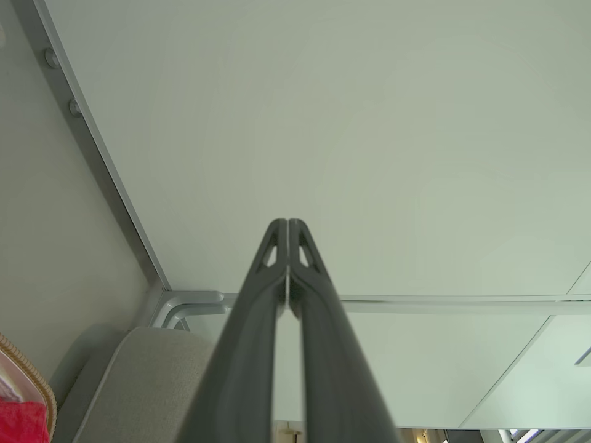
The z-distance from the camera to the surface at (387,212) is 26 in.
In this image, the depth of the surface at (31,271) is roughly 20 in.
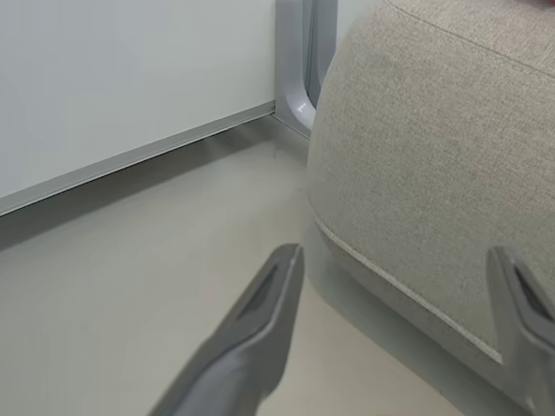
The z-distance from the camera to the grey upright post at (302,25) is 26 in.
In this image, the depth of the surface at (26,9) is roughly 18 in.
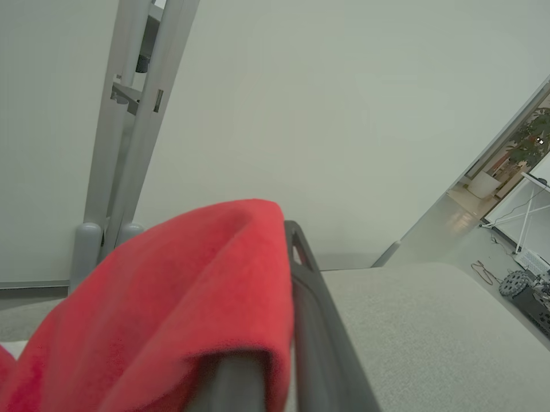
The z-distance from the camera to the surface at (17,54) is 12 in.
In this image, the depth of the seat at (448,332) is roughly 20 in.
